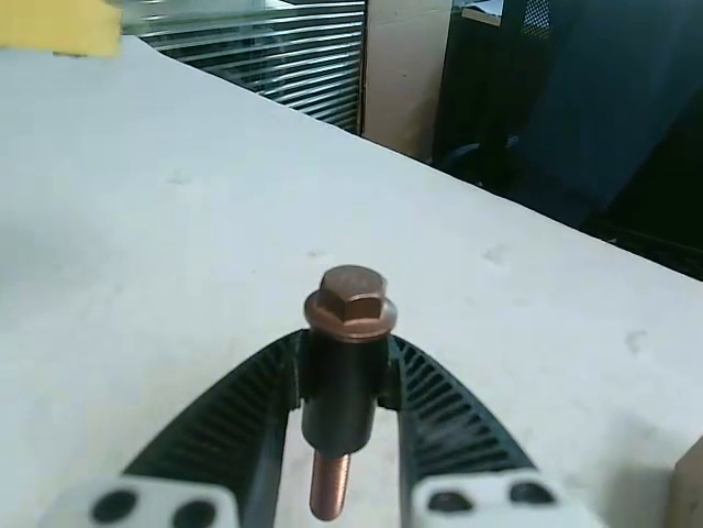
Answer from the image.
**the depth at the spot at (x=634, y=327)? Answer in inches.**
13.3 inches

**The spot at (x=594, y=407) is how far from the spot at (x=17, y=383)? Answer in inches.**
11.8 inches

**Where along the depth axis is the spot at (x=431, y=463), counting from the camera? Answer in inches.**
3.4 inches

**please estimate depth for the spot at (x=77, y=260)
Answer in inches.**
12.4 inches

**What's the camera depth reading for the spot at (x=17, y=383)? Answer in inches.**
9.4 inches

